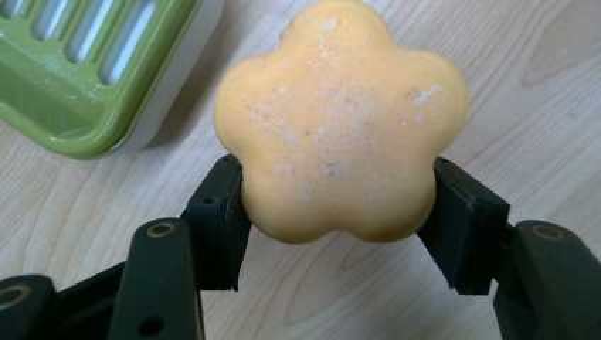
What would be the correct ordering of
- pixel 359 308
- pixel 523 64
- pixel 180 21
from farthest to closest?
pixel 359 308
pixel 523 64
pixel 180 21

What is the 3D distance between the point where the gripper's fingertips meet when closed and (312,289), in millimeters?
64

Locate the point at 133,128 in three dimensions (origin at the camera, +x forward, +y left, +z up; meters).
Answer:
(0.112, 0.061, 0.015)

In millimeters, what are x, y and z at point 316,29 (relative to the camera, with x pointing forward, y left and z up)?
(73, -4, 34)

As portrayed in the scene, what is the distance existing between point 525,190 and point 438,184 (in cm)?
7.5

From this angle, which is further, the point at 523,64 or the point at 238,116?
the point at 523,64

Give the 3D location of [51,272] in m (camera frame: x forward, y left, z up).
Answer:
(0.157, 0.128, -0.053)

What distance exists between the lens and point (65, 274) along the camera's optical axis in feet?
0.514

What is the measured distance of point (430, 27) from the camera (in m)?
0.125

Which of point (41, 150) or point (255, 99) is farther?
point (41, 150)

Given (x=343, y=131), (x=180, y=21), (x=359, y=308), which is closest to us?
(x=343, y=131)

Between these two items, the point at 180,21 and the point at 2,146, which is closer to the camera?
the point at 180,21

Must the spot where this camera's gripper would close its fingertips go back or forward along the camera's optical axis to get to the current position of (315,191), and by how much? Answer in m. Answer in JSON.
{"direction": "back", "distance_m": 0.036}

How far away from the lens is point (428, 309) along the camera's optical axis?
14.1cm

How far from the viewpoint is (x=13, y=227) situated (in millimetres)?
157

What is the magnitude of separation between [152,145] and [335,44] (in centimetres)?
10.6

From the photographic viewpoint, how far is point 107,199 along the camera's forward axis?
149mm

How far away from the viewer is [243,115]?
75 millimetres

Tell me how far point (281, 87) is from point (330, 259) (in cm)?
9.3

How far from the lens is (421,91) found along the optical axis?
0.237ft

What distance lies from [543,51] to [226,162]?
0.432ft

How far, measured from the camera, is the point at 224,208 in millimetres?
72

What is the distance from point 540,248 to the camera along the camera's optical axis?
2.45 inches

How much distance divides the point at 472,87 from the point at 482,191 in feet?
0.234

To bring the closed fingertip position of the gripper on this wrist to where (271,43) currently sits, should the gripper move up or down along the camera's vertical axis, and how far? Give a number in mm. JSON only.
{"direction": "up", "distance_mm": 57}

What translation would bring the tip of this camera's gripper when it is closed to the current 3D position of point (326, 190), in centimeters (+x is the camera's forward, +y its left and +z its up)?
(-3.6, 0.3, -0.3)

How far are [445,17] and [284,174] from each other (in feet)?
0.332
